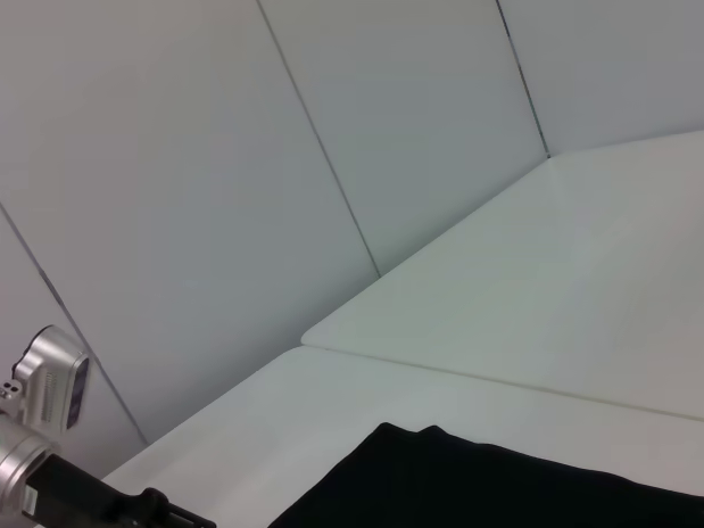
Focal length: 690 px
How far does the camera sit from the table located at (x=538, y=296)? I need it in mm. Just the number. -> 706
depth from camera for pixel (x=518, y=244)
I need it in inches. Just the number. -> 34.0
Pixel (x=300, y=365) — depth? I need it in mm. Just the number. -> 809
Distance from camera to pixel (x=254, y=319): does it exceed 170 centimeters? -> no
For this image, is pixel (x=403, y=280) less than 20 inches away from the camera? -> no
